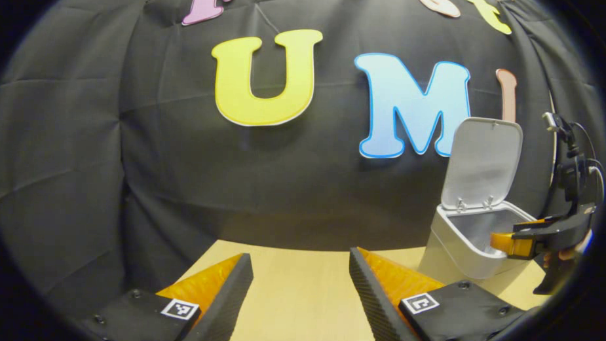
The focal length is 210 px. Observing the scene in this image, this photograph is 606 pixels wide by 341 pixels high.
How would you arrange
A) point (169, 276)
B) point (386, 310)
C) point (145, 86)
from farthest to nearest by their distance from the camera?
point (169, 276) > point (145, 86) > point (386, 310)

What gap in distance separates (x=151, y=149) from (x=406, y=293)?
81.9 centimetres

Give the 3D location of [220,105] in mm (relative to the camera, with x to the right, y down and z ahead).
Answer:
(-241, -217, 552)

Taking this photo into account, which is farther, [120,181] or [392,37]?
[120,181]

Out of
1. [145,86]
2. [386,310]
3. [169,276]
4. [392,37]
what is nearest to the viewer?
[386,310]

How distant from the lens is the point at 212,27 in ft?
1.705

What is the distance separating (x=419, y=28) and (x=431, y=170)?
0.525 meters

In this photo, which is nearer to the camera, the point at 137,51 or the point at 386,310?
the point at 386,310

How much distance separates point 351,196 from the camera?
1.943 ft

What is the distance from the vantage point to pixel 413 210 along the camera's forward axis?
591 mm

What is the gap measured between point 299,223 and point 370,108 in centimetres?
43.7

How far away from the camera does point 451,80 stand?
0.447 meters

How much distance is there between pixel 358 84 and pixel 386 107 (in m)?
0.114

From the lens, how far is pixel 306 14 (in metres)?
0.507

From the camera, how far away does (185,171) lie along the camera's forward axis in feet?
2.033

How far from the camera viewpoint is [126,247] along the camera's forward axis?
613 mm

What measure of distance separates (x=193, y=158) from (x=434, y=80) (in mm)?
784

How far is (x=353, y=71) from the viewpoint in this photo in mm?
535

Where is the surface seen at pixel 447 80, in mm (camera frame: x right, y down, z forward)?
(426, -289, 451)

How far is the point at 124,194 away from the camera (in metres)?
0.646

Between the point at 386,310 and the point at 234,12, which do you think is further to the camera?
the point at 234,12

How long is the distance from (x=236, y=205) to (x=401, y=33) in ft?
2.651

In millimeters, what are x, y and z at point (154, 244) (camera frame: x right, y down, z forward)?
(-649, 382, 700)
